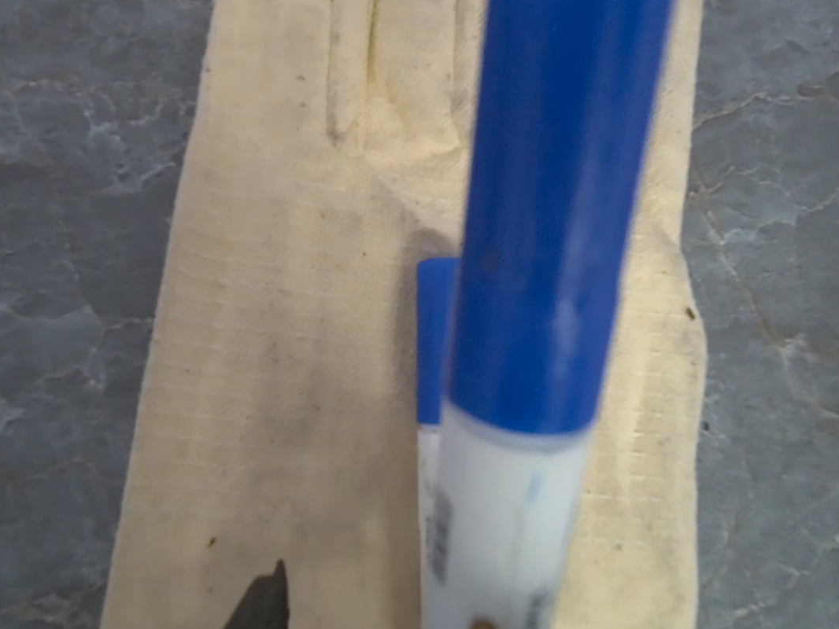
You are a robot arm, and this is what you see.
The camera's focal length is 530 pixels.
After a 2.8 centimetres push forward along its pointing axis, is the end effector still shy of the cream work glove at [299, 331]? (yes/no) yes
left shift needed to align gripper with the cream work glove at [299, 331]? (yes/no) yes
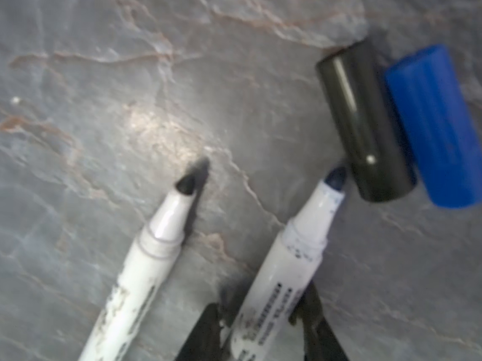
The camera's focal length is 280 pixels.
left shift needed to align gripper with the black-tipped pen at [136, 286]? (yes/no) yes
